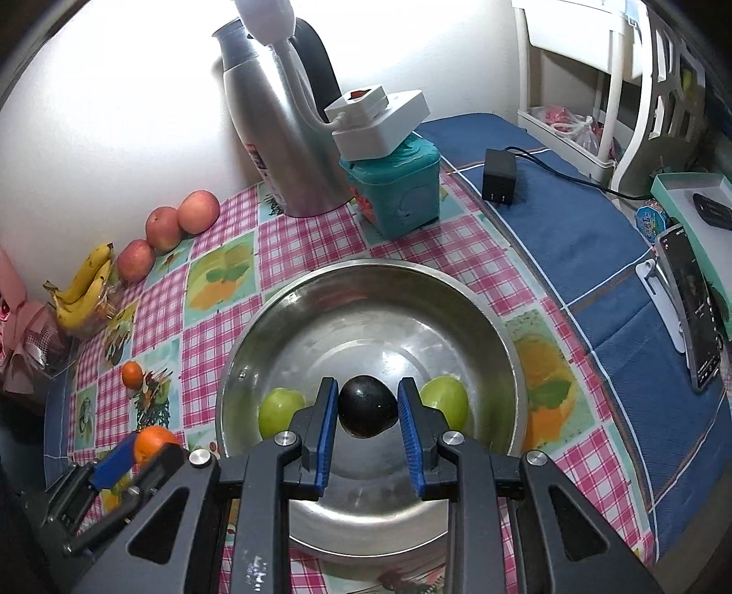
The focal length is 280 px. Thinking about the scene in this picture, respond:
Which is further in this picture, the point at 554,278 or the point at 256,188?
the point at 256,188

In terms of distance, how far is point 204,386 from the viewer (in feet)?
0.831

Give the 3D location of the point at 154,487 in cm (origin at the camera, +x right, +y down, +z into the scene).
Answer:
(-11.0, 9.1, 9.4)

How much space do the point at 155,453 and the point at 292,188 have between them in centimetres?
30.0

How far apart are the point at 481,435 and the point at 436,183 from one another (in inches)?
8.79

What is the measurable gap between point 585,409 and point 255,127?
1.336ft

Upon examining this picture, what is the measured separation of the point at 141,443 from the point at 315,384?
15.0 cm

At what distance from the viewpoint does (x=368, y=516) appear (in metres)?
0.168

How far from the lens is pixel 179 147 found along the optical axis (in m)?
0.320

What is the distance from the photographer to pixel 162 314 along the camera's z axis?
322 millimetres

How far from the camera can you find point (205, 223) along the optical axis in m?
0.381

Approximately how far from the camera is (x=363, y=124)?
184 millimetres

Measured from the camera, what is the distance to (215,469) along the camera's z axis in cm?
6.5

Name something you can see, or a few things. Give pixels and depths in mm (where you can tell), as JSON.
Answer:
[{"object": "phone", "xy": [692, 315]}, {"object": "dark plum", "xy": [367, 406], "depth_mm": 119}, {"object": "black adapter", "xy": [499, 182], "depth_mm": 256}, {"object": "bowl", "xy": [366, 283], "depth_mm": 241}]

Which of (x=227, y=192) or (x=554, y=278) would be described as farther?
(x=227, y=192)

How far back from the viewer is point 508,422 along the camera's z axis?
0.157m

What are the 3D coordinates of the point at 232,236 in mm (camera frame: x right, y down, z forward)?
(-192, -113, 362)

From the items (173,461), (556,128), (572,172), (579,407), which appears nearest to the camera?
(173,461)
